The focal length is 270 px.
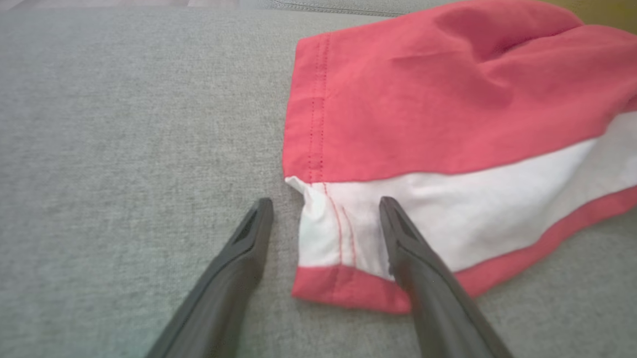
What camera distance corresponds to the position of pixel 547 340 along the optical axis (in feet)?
0.274

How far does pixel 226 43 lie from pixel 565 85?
7.73 inches

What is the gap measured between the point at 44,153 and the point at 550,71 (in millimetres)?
224

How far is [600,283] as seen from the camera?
0.098m

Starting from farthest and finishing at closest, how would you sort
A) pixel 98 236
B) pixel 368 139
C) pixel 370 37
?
pixel 370 37 → pixel 368 139 → pixel 98 236

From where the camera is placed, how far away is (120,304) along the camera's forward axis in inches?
2.98

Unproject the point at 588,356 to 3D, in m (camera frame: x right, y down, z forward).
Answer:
(0.091, 0.060, 0.082)

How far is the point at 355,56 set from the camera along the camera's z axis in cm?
14.1

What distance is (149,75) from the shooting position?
14.8 cm

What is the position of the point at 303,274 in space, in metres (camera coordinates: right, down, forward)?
(-0.005, 0.030, 0.083)

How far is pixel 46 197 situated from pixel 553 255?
193 mm

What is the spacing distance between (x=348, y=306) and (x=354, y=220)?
0.028 m

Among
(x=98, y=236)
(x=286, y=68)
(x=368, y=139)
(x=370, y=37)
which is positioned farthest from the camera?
(x=286, y=68)

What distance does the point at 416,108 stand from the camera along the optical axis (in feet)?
0.383

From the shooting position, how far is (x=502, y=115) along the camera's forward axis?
0.398 feet

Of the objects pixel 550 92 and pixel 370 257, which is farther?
pixel 550 92

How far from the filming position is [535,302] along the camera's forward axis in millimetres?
91

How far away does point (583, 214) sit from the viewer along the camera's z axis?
0.357 feet

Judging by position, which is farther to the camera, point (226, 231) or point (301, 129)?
point (301, 129)

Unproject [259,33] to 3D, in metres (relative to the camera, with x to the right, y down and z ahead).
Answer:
(-0.044, -0.110, 0.206)

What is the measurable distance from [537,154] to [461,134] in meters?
0.029

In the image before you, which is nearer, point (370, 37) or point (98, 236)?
point (98, 236)

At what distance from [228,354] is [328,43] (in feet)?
0.474
